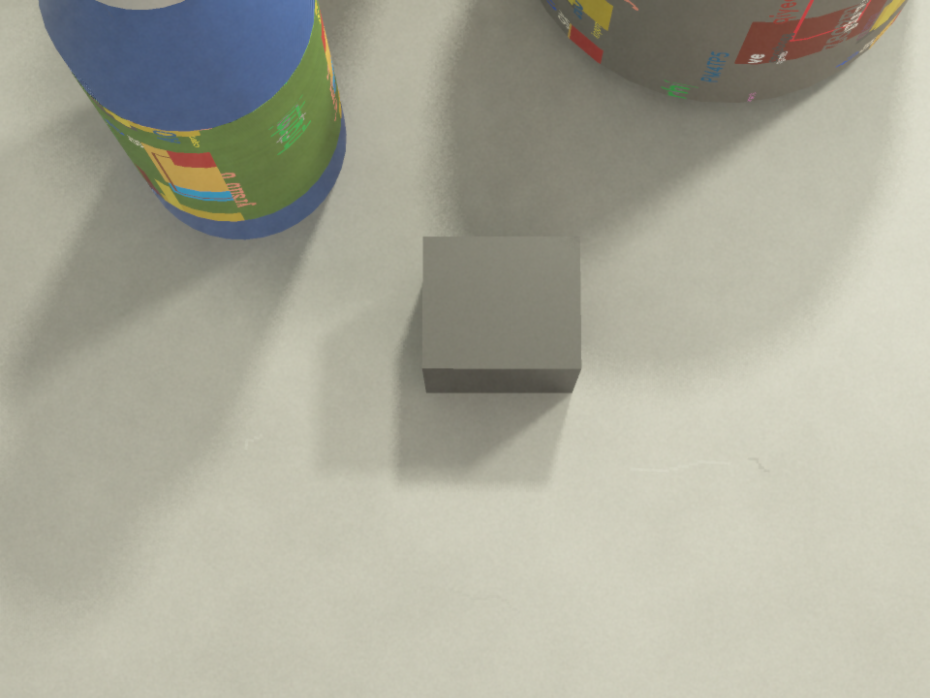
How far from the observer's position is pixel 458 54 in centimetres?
35.1

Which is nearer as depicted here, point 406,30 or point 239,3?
point 239,3

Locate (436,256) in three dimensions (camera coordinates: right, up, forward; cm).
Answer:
(-0.5, 1.7, 31.3)

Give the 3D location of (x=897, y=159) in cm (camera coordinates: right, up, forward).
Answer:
(9.0, 3.9, 34.6)

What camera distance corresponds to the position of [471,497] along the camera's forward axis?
13.13 inches

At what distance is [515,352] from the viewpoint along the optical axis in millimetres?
310

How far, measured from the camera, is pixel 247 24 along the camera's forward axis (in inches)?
9.95

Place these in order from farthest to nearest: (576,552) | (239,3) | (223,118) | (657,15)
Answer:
(576,552) > (657,15) > (223,118) > (239,3)

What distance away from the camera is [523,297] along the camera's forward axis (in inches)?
12.26

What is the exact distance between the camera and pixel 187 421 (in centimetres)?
33.7

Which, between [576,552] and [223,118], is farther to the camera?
[576,552]

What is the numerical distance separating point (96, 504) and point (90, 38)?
115 millimetres

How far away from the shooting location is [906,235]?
0.343 meters

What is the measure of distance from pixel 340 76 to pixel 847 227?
0.110 m

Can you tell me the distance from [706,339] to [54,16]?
0.148 metres

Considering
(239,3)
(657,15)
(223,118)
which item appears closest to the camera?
(239,3)

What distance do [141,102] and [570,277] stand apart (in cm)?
9.1

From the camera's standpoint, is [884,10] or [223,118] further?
[884,10]

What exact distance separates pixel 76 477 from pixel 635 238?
0.123 meters

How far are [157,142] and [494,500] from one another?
10.1 centimetres

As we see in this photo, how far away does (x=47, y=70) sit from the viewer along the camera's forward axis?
1.149 feet

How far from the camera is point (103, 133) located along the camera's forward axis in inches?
13.69

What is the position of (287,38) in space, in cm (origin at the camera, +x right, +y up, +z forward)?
(-2.8, 4.9, 26.2)
